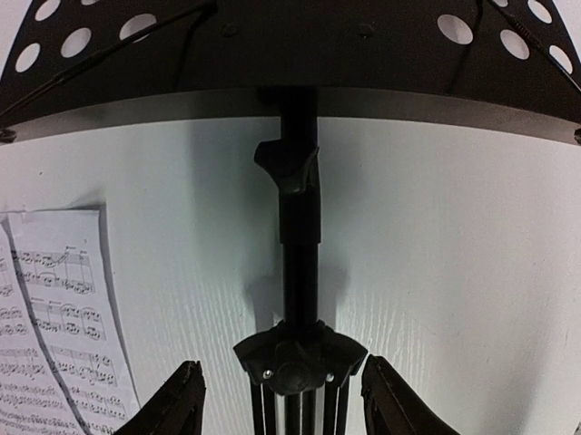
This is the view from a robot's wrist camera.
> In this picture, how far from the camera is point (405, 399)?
6.6 centimetres
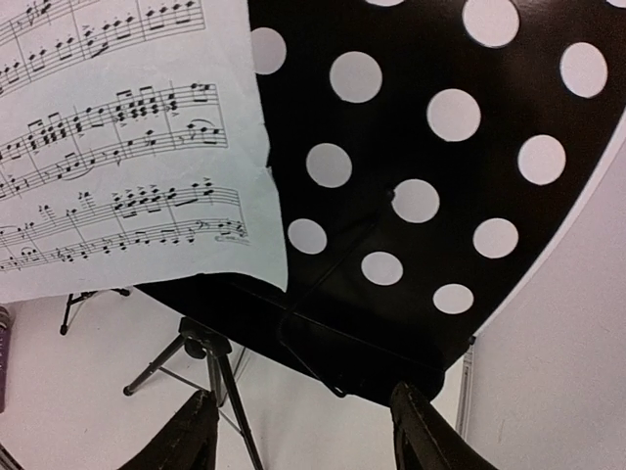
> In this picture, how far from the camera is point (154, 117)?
10.0 centimetres
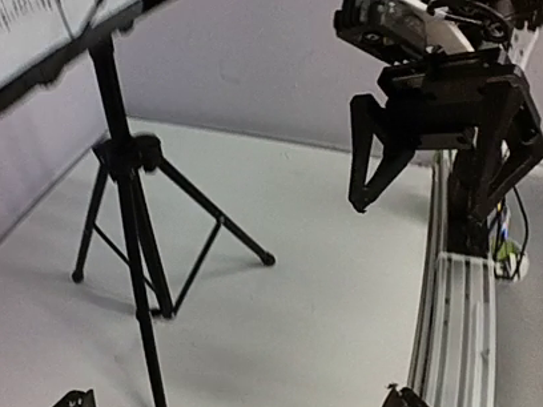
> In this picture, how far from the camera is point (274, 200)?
79.2 centimetres
